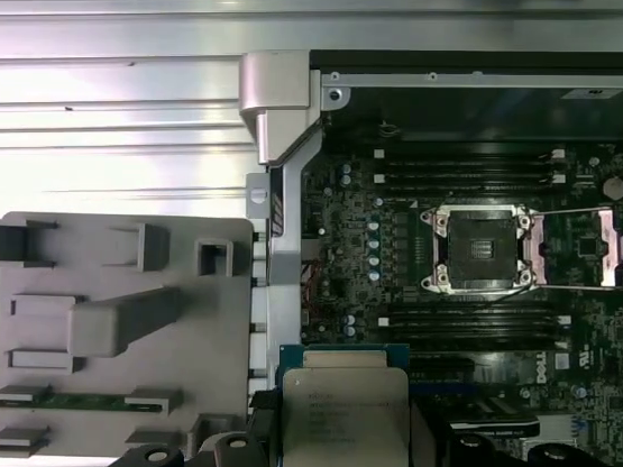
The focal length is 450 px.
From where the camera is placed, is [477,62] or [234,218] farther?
[234,218]

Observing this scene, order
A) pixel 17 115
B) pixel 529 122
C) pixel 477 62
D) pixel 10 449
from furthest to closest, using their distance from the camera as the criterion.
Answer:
1. pixel 17 115
2. pixel 10 449
3. pixel 529 122
4. pixel 477 62

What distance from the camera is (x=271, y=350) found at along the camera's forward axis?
0.220 metres

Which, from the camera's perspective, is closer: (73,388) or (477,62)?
(477,62)

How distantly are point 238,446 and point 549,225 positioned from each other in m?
0.351

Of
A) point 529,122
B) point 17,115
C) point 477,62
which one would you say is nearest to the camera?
point 477,62

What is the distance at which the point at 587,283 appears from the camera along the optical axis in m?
0.371

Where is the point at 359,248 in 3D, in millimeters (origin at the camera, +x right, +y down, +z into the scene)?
(41, 13, 373)

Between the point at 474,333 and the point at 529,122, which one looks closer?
the point at 529,122

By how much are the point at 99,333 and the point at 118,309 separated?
0.016 m

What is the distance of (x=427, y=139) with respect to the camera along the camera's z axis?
1.225 ft

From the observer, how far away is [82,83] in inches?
15.60

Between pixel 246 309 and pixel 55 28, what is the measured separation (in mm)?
303

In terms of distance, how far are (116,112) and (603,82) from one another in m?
0.367

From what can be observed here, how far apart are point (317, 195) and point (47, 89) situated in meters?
0.259

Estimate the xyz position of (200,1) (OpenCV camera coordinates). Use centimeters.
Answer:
(-10.0, -20.8, 39.9)

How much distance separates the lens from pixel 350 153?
1.238 ft

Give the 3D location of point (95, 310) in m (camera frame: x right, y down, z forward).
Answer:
(-0.119, 0.042, 0.245)

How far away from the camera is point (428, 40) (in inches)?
15.68

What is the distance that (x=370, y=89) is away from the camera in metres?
0.231

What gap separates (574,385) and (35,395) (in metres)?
0.448

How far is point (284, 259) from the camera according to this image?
23.3 cm

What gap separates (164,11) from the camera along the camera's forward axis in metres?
0.399
